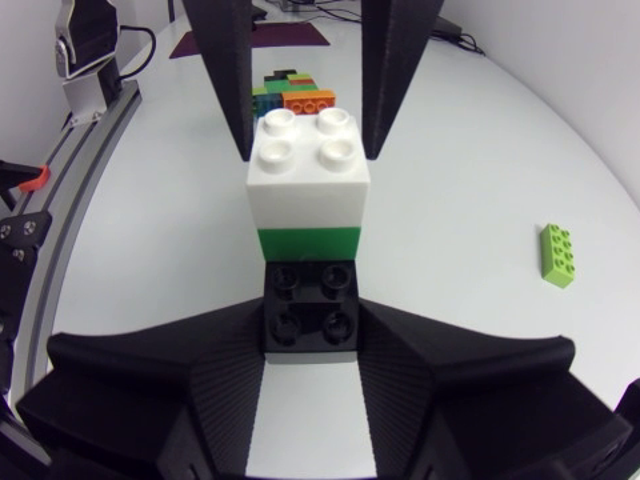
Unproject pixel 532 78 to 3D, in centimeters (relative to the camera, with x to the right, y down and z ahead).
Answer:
(57.0, -42.1, 57.4)

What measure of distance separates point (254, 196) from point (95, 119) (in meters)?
0.349

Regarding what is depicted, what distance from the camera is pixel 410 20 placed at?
0.065 m

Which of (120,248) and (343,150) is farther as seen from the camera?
(120,248)

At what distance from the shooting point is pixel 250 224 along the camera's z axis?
0.810ft

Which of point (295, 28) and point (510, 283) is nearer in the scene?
point (510, 283)

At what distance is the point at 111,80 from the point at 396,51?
0.392 metres

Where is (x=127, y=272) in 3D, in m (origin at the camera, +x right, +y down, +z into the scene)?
(-0.153, 0.028, 0.207)

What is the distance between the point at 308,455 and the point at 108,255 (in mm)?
217

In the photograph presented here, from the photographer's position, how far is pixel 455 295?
0.720 feet

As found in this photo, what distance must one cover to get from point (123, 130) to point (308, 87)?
25.2 centimetres

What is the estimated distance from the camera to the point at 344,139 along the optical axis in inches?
3.00

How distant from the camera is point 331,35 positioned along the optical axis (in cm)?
62.1

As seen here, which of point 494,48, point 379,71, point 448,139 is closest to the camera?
point 379,71

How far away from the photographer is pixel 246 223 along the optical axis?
0.812ft

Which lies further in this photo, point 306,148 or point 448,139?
point 448,139

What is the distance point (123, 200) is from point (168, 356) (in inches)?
10.81

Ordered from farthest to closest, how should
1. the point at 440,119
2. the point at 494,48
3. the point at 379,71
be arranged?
1. the point at 494,48
2. the point at 440,119
3. the point at 379,71

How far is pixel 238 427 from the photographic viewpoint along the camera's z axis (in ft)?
0.196

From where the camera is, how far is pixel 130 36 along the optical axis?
67.25 inches

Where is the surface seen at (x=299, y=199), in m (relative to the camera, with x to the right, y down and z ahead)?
(-0.005, -0.010, 0.077)

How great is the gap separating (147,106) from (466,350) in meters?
0.478

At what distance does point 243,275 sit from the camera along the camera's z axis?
217 mm
